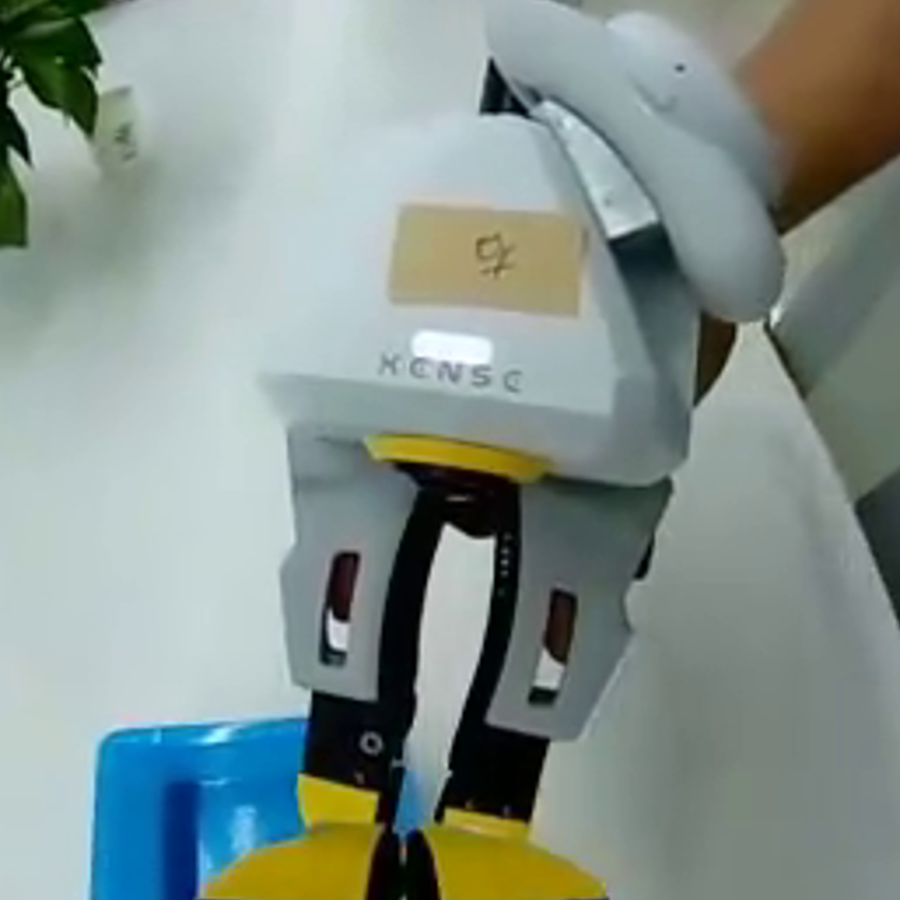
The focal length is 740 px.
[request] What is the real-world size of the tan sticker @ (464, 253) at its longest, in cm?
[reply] 2.6 cm.
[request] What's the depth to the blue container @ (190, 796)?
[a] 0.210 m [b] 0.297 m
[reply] b
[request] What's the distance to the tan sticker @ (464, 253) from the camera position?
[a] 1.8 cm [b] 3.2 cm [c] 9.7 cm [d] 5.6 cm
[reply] c
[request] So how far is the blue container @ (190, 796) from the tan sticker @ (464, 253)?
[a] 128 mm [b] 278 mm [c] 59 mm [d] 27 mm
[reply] b
